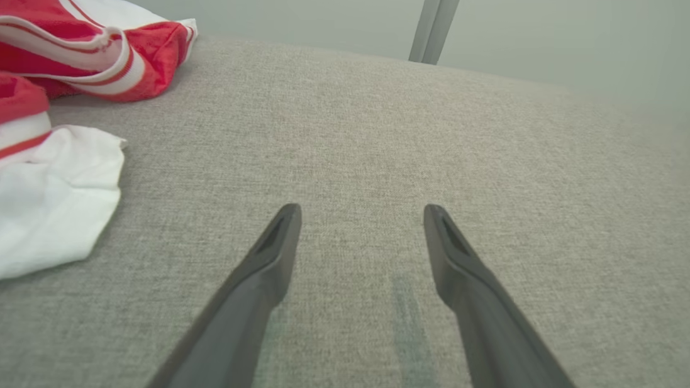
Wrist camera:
What's the range from the camera to the spot at pixel (177, 194) in cm? Answer in JSON.
=> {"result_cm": 13.5}
What's the range from the camera to the spot at pixel (514, 201) in cm? Answer in JSON.
=> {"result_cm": 16.5}
What's the range from the camera to the spot at pixel (600, 382) in cm? Answer in JSON.
=> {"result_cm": 10.6}
What's the range from the camera to the spot at pixel (298, 347) in cm? Answer in JSON.
=> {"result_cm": 10.1}
What's the range from the camera to the spot at pixel (316, 334) in cm? Answer in JSON.
=> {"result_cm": 10.4}
What's the range from the camera to the spot at pixel (552, 329) in cm? Answer in JSON.
=> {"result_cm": 11.7}
Guess how far the spot at pixel (501, 190) is from the lens. Answer in cm. Answer in JSON.
=> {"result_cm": 17.1}
Give the 3D distance separating the spot at pixel (514, 201) and the spot at pixel (298, 347). Answer in cm. Answer in JSON.
=> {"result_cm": 13.4}
